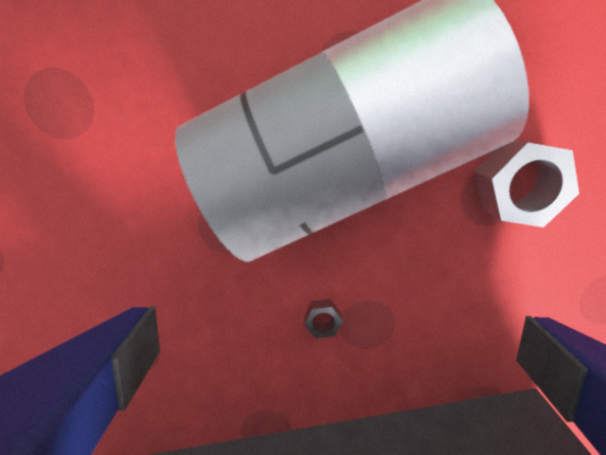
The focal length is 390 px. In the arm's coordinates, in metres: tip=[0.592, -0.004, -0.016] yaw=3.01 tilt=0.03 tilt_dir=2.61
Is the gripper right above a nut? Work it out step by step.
Nut: pixel (323, 327)
Spot straight below the gripper: (336, 317)
Gap right in the picture ~ -0.003 m
Gap up in the picture ~ -0.005 m
Picture right, in the arm's axes = (cos(yaw), sin(yaw)) = (cos(3.01), sin(3.01)) = (-0.991, 0.131)
Picture up, in the arm's axes = (-sin(yaw), cos(yaw)) = (-0.131, -0.991)
Move = gap right * picture right + gap up * picture up = -0.003 * (-0.991, 0.131) + (-0.005) * (-0.131, -0.991) = (0.004, 0.005) m
New position = tip + move = (0.592, -0.004) + (0.004, 0.005) = (0.596, 0.001) m
Length of the move = sqrt(0.004**2 + 0.005**2) = 0.006 m
Lined up (within 0.02 m)? 0.006 < 0.02, so yes
